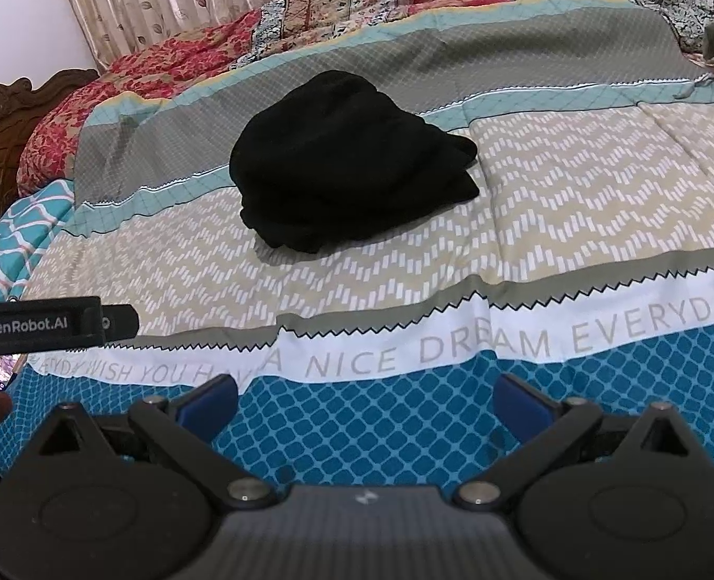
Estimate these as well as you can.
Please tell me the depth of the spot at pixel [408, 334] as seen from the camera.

It's roughly 26 centimeters from the lens.

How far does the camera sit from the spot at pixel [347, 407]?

Maybe 23 centimeters.

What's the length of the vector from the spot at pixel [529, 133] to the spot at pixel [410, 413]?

They're about 33 centimeters apart.

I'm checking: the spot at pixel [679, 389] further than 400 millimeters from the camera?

no

